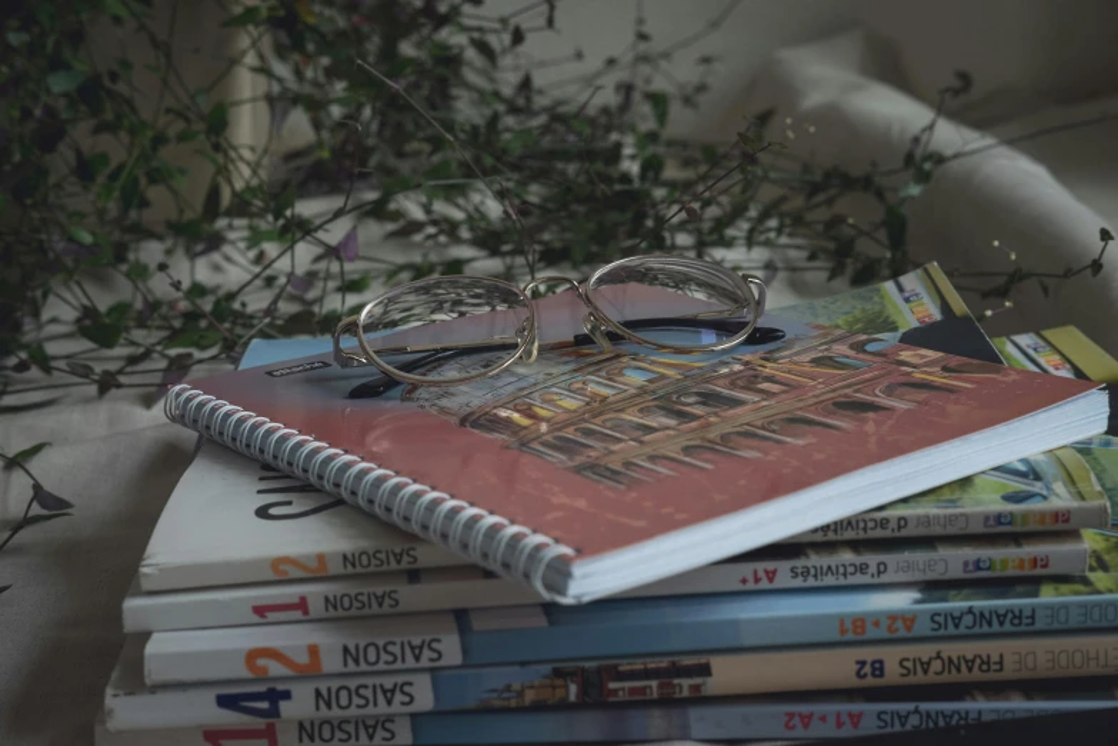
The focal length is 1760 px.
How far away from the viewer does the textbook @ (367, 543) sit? I'd say 46.9 cm.
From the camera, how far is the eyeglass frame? The eyeglass frame sits about 57.7 cm away.
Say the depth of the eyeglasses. 59.3 cm, roughly.
